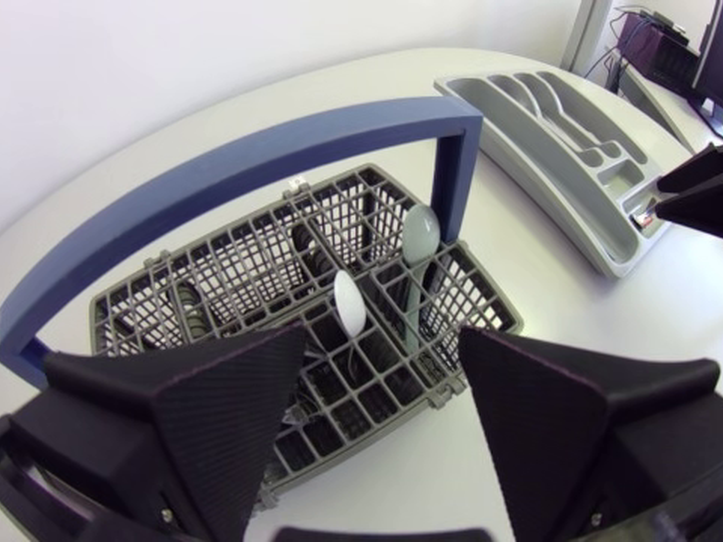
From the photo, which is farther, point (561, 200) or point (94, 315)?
point (561, 200)

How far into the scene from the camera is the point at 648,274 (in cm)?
31.6

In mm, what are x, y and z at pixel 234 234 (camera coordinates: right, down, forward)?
(-78, -22, 198)

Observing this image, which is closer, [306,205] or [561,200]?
[306,205]

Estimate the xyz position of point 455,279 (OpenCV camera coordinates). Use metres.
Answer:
(0.051, 0.005, 0.180)

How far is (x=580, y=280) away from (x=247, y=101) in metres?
0.540

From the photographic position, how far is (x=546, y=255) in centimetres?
33.2

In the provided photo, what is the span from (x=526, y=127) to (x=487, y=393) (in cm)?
43.5

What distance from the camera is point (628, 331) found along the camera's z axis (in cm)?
27.8

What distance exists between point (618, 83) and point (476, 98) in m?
1.026

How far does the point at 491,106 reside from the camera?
439mm

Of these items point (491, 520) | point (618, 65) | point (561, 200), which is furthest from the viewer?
point (618, 65)

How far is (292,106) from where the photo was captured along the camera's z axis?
47.3 centimetres

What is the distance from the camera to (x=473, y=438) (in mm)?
238

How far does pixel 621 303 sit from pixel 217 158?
0.396 m

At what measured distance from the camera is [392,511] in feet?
0.685

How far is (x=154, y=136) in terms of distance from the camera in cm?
44.6

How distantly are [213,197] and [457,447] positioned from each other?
0.809 feet

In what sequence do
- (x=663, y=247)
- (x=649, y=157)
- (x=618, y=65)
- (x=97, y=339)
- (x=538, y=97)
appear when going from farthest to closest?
(x=618, y=65), (x=538, y=97), (x=649, y=157), (x=663, y=247), (x=97, y=339)

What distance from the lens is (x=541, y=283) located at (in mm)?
312

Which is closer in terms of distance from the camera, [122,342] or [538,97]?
[122,342]

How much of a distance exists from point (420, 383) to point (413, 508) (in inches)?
5.59

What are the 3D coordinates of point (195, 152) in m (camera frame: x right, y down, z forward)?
(-0.235, -0.160, 0.416)
